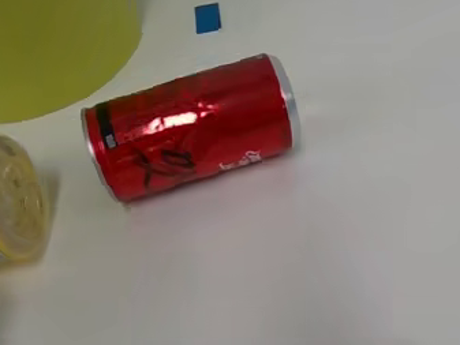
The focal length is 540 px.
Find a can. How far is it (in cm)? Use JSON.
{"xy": [253, 109], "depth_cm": 26.6}
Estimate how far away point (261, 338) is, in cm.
24.1
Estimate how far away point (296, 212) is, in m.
0.280
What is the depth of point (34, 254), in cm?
28.4
